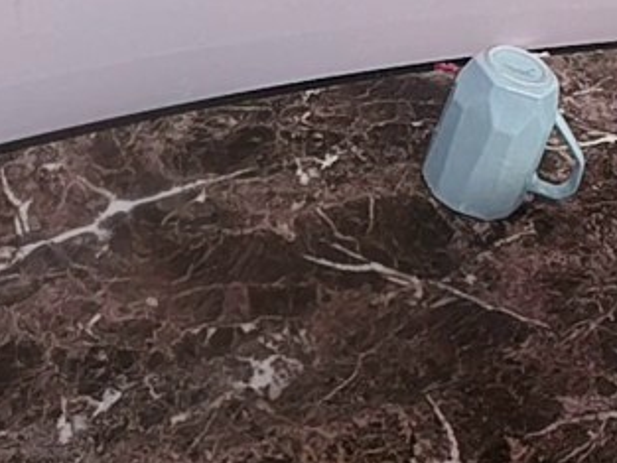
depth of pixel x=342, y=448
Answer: 14.0 inches.
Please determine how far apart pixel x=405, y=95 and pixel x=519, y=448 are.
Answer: They're about 13.0 inches apart.
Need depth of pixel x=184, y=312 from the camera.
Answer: That's 15.8 inches.
